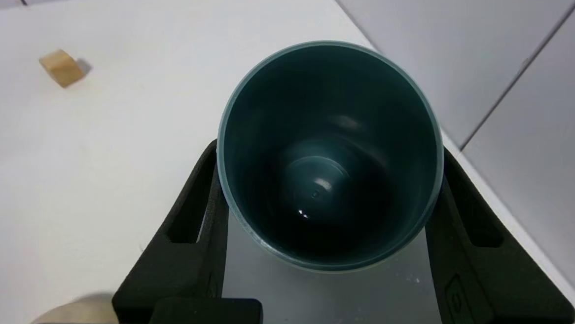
At what distance from the camera does the spot at pixel column 26, row 304 appear?
23.4 cm

Determine the distance from the spot at pixel column 523, row 32 to the spot at pixel column 495, row 204.
16.9 cm

What's the depth of the spot at pixel column 565, row 176 in this frame?
25.8 cm

What's the 3D distance the spot at pixel column 26, row 304 to the spot at pixel column 565, row 176?
42.8 cm

What's the camera depth reading for the spot at pixel column 396, row 316?
25.2 cm

From where this photo was taken, how far away is the spot at pixel column 523, row 32?
25.9 cm

Depth difference? the spot at pixel column 131, row 4 vs. the spot at pixel column 155, row 158.
15.4 cm

